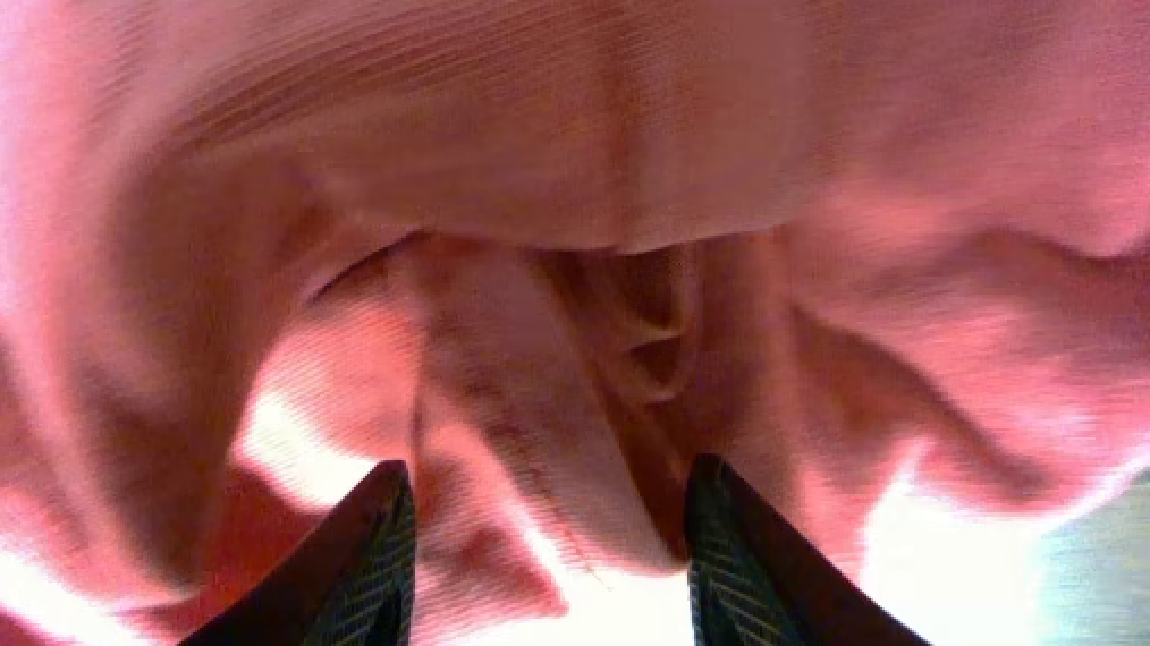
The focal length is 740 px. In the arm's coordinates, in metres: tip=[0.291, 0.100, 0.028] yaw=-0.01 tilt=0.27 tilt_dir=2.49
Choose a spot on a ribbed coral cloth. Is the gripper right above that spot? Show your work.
Ribbed coral cloth: pixel (538, 168)
Where the gripper would land: (552, 492)
Error right in the picture ≈ 0.000 m
Error up in the picture ≈ 0.045 m
Picture right, in the arm's axes = (cos(yaw), sin(yaw)) = (cos(-0.01), sin(-0.01)) = (1.000, -0.010)
Picture up, in the arm's axes = (-sin(yaw), cos(yaw)) = (0.010, 1.000)
Move = error right × picture right + error up × picture up = 0.000 × (1.000, -0.010) + 0.045 × (0.010, 1.000) = (0.000, 0.045) m
New position = tip + move = (0.291, 0.100) + (0.000, 0.045) = (0.291, 0.145) m
Length of the move = √(0.000² + 0.045²) = 0.045 m
Lined up (within 0.02 m)? 0.045 ≥ 0.02, so no
